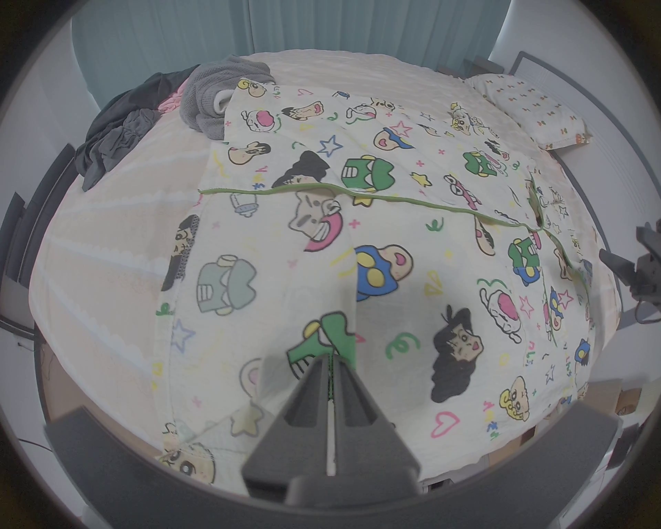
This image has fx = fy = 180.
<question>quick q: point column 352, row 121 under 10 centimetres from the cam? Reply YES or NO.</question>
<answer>NO</answer>
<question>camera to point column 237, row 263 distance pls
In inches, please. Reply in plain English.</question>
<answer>The camera sees point column 237, row 263 at a depth of 5 inches.</answer>
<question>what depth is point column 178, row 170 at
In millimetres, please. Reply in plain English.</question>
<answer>Relative to the camera, point column 178, row 170 sits at a depth of 164 millimetres.</answer>
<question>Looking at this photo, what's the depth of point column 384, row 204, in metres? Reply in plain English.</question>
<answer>Looking through the camera, point column 384, row 204 is about 0.14 metres away.</answer>
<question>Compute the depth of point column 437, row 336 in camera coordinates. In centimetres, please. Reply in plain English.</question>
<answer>Measured from the camera, point column 437, row 336 is 10 centimetres away.</answer>
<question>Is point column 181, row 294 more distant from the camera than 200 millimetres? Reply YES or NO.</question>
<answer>NO</answer>
